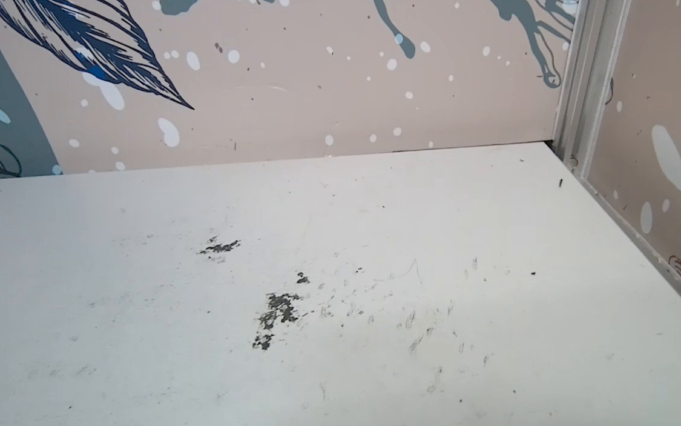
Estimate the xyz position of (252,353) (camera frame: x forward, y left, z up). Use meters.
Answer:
(0.260, 0.050, -0.081)

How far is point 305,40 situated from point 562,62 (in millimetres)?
283

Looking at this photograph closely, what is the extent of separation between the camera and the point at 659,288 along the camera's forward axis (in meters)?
0.247

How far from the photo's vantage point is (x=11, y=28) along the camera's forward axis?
453 mm

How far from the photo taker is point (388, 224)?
0.352m

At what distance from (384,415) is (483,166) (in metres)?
0.283

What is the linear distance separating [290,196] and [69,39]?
0.241 m

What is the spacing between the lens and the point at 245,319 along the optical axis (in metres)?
0.285

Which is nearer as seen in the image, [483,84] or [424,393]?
[424,393]

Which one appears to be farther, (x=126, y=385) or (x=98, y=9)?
(x=98, y=9)

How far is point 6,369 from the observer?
279mm

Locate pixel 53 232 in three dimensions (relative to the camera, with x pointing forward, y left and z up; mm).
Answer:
(395, 225, -19)

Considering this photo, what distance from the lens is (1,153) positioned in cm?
50.4

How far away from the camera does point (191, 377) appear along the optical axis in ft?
0.828

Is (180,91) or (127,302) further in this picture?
(180,91)

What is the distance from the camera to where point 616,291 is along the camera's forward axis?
0.829 feet

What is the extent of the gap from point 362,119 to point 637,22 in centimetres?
29.3

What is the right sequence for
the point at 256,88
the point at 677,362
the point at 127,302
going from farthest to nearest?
1. the point at 256,88
2. the point at 127,302
3. the point at 677,362

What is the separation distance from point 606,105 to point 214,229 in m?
0.417

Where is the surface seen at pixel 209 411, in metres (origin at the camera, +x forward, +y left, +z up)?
(0.232, 0.068, -0.100)

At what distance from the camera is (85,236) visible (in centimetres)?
38.5

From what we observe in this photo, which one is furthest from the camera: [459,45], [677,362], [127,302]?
[459,45]

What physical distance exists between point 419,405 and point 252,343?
0.112 m
